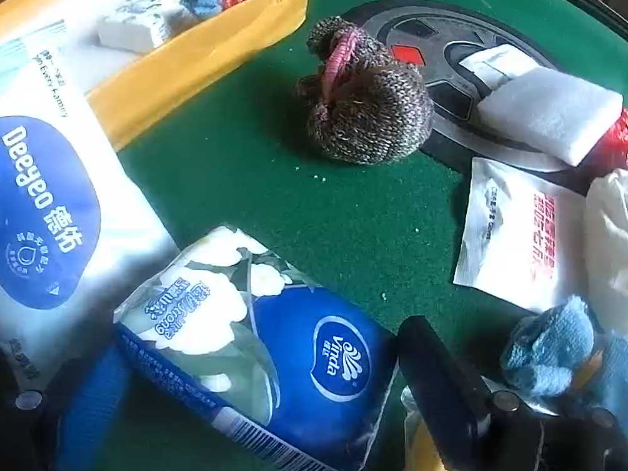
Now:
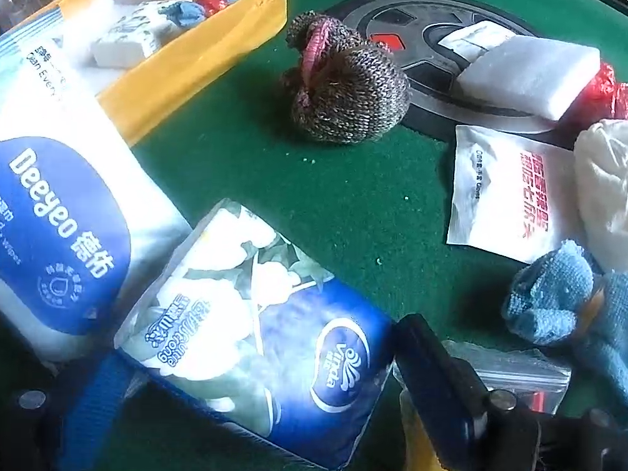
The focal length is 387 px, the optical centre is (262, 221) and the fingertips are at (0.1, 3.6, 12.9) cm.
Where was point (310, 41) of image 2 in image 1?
[334, 50]
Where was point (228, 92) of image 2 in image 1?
[238, 89]
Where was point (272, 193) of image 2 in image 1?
[277, 210]
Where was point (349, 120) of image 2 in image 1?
[369, 143]
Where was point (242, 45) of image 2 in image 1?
[258, 41]
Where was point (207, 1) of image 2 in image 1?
out of view
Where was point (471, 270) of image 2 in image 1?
[475, 313]
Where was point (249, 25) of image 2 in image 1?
[268, 21]
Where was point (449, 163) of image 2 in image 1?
[462, 196]
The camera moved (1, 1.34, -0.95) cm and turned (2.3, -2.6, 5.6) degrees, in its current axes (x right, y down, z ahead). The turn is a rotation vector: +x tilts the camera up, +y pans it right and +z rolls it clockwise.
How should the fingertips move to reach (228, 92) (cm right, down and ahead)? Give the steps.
Match in image 1: (238, 89)
Lens distortion: too large to triangulate
Depth by eye ≈ 22.3 cm
Right of the camera ≈ -2.1 cm
Down from the camera ≈ -7.8 cm
Offset = (right, down, depth) - fingertips = (-2.1, -7.8, 22.3) - (0.1, 3.6, 12.9) = (-2.2, -11.4, 9.4) cm
Would closing now pinch that exact spot? no
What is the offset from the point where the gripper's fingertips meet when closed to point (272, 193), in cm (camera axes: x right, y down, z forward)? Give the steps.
Match in image 1: (277, 210)
Lens distortion: small
Corrected for the turn = (277, 210) rotated by (-2.3, 2.6, -5.6) degrees = (294, 223)
Disparity in y = 223 - 193 = 30 px
Pixels from centre = 223 - 221 = 2 px
Depth = (focal length * move down - pixels from centre * move ahead) / disparity = (387 * 1.34 - 2 * (-0.95)) / 30 = (518.58 - (-1.9)) / 30 = 520.48 / 30 = 17.3 cm
Right of the camera = (x - centre x) * depth / focal length = (272 - 262) * 17.3 / 387 = 0.4 cm
Down from the camera = (y - centre y) * depth / focal length = (193 - 221) * 17.3 / 387 = -1.3 cm
Offset = (right, down, depth) - fingertips = (0.4, -1.3, 17.3) - (0.1, 3.6, 12.9) = (0.3, -4.9, 4.4) cm
Would closing now pinch that exact spot? no
